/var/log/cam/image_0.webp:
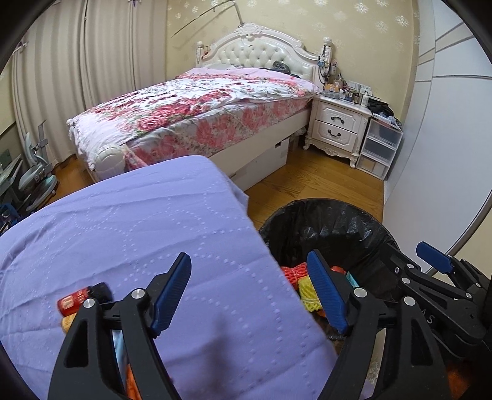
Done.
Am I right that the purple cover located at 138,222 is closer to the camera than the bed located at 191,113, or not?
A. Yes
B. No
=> A.
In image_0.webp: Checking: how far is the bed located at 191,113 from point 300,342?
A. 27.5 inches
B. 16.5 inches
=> A.
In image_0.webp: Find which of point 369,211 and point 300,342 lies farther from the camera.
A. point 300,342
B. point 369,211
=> B.
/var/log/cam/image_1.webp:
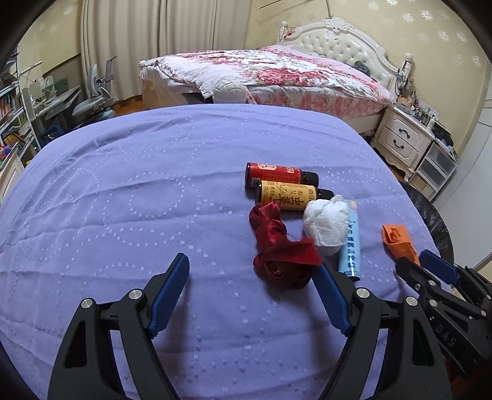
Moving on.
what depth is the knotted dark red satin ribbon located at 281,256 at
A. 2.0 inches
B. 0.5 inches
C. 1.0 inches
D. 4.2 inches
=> D.
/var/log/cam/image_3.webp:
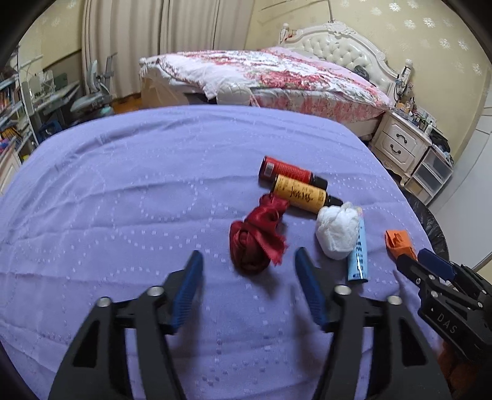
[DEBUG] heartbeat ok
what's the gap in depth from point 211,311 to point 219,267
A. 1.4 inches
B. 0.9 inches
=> B.
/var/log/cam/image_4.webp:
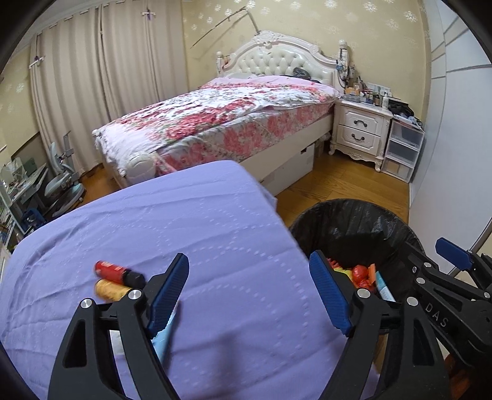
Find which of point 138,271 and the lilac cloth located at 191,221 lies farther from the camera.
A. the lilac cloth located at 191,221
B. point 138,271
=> A.
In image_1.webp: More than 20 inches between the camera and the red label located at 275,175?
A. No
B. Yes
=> A.
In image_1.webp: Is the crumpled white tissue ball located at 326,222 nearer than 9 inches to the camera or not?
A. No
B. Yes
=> B.
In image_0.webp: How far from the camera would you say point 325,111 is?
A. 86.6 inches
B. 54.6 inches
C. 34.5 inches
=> B.
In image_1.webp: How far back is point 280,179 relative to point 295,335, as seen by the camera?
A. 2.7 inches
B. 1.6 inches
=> A.
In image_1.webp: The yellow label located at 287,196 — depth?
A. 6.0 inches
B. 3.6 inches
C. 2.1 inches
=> A.
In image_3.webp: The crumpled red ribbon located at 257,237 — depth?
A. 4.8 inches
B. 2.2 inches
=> A.
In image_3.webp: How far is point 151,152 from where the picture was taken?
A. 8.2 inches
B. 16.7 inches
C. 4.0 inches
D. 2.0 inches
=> A.
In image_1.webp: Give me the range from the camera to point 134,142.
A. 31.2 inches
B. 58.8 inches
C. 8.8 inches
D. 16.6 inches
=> C.
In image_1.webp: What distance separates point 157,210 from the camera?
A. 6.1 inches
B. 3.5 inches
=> A.
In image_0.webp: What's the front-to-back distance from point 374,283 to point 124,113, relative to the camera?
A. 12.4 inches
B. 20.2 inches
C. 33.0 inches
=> A.
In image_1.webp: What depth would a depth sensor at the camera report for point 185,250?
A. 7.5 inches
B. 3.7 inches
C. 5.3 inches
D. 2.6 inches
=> C.
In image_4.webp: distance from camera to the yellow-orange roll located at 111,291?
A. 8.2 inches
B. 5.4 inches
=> B.
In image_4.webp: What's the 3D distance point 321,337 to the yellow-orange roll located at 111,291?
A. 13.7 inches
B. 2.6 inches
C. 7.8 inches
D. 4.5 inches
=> C.
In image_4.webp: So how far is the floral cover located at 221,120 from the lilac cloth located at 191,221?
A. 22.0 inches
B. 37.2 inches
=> A.
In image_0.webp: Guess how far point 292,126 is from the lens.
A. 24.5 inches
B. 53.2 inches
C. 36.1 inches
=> B.
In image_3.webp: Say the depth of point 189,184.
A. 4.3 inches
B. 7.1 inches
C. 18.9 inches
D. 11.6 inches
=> B.
